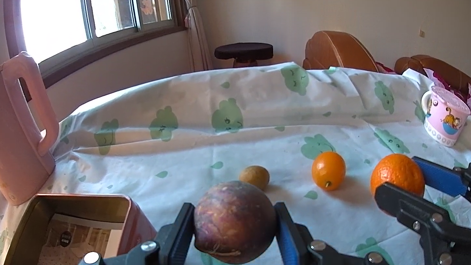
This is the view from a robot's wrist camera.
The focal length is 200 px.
width across the dark purple-brown round fruit at <234, 221> (centimeters) ... 4.3
depth of the stool at <243, 51> (centimeters) ... 169.3
more distant of the small brownish-green fruit at <254, 177> / the dark purple-brown round fruit at <234, 221> ... small brownish-green fruit
